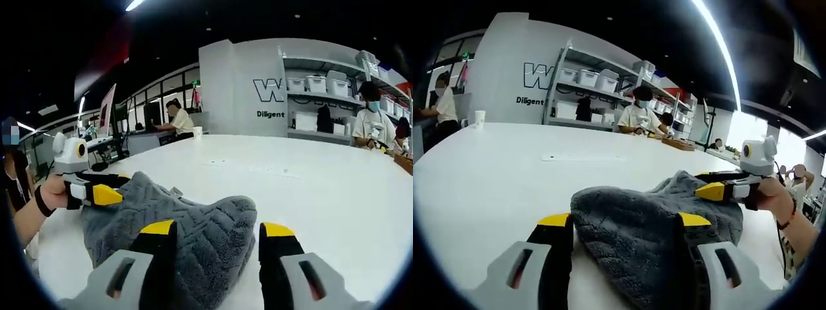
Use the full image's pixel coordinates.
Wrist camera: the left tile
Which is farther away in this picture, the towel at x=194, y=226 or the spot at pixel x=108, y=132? spot at pixel x=108, y=132
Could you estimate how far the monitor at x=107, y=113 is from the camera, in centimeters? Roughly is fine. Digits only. 47
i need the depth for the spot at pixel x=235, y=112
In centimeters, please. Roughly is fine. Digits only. 245
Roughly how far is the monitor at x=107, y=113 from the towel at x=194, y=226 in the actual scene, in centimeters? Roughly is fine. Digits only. 67
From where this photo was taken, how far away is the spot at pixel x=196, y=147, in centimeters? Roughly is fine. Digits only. 69
